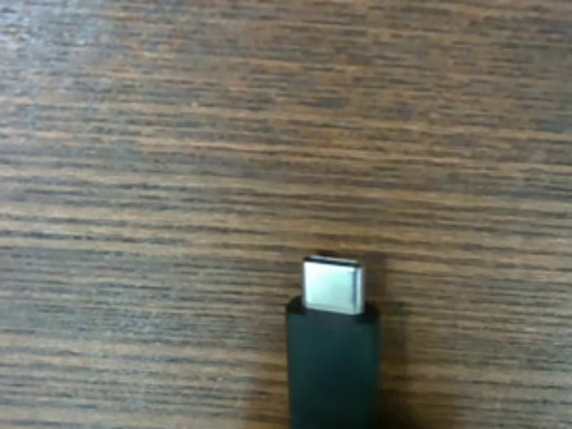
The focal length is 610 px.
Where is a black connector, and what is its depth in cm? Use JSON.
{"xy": [331, 311], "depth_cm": 7.9}
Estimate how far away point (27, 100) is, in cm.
7.2
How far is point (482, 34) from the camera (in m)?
0.068
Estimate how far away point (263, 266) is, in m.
0.080
